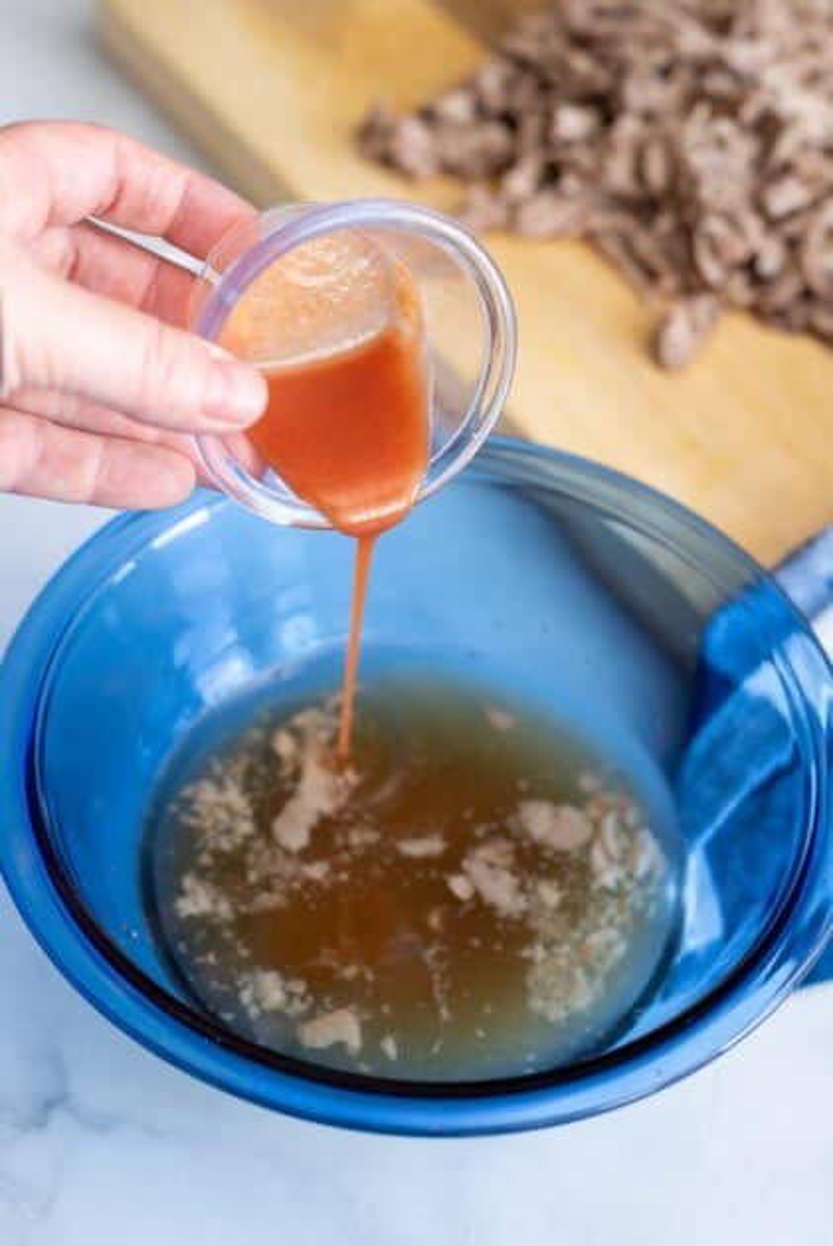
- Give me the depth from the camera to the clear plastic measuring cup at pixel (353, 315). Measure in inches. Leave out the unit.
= 23.7
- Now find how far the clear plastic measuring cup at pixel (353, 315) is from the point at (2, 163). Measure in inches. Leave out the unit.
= 3.9
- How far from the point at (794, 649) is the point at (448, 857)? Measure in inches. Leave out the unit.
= 4.0
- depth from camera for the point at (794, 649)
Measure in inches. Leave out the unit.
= 25.8
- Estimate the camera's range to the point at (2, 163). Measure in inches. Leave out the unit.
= 24.8
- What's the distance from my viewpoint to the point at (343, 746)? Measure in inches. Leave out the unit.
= 27.1
